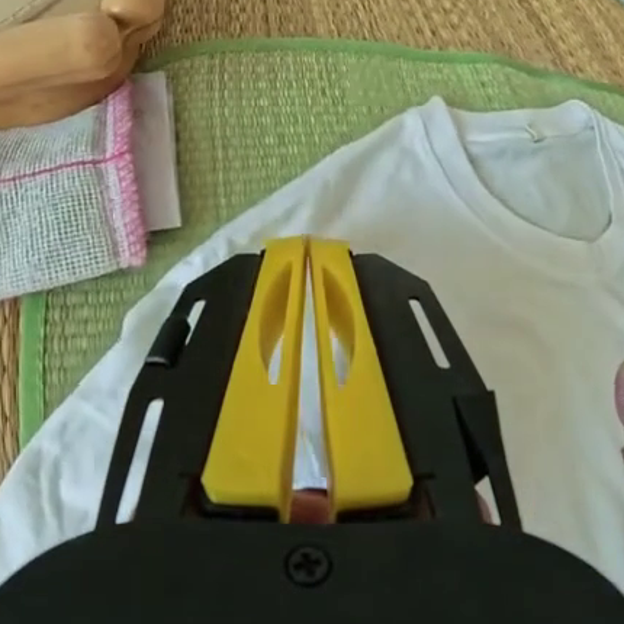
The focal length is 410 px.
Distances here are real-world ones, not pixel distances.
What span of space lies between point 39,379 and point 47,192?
9.8 cm

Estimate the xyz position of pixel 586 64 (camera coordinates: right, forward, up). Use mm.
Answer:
(352, 381, 298)

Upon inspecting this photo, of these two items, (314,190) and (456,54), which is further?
(456,54)

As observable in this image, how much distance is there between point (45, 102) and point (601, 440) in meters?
0.427

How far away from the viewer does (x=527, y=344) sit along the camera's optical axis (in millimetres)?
251

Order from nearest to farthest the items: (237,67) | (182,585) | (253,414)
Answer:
(182,585)
(253,414)
(237,67)

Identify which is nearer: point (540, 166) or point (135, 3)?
point (135, 3)

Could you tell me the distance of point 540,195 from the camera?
0.287 metres

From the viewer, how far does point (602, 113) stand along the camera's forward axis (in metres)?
0.353

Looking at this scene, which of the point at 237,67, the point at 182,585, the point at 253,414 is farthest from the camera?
the point at 237,67

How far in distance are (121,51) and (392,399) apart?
0.687 ft

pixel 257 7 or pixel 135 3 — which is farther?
pixel 257 7

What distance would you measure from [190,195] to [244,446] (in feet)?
0.629

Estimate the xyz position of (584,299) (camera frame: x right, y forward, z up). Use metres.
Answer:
(0.208, 0.273, 0.004)

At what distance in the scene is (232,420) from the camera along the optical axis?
0.074 m

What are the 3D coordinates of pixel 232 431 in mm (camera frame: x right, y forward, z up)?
(-14, 72, -22)

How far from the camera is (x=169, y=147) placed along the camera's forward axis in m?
0.220

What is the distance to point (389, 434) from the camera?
0.239ft

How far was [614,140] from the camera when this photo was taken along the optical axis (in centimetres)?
33.5

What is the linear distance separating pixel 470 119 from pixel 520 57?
0.153 meters

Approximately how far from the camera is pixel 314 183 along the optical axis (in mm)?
237

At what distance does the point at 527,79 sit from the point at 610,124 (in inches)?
4.48

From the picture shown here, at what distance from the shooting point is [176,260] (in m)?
0.217
